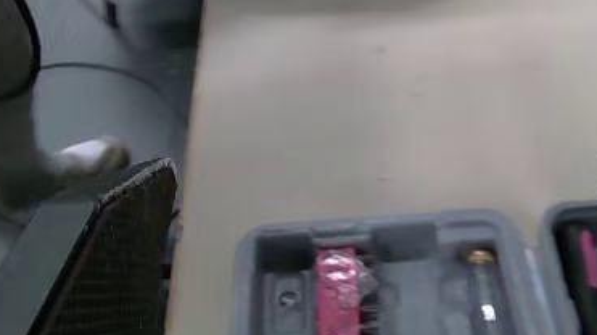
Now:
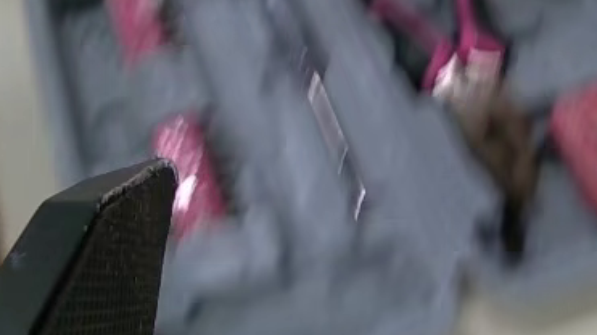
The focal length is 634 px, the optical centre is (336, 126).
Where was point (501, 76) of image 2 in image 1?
out of view
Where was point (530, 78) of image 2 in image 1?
out of view
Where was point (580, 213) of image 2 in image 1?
out of view
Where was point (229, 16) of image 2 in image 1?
[431, 326]
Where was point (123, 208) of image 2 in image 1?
on the gripper
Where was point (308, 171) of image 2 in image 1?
out of view
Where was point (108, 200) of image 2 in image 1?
on the gripper
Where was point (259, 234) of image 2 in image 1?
out of view
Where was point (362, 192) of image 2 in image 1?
out of view
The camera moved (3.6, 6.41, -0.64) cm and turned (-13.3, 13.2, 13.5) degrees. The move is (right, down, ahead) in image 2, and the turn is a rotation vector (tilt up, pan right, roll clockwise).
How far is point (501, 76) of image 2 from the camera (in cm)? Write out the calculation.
Match in image 1: out of view, so can't triangulate
Depth by eye ≈ 25.4 cm
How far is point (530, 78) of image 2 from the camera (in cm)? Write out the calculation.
Match in image 1: out of view, so can't triangulate
Depth by eye ≈ 25.7 cm
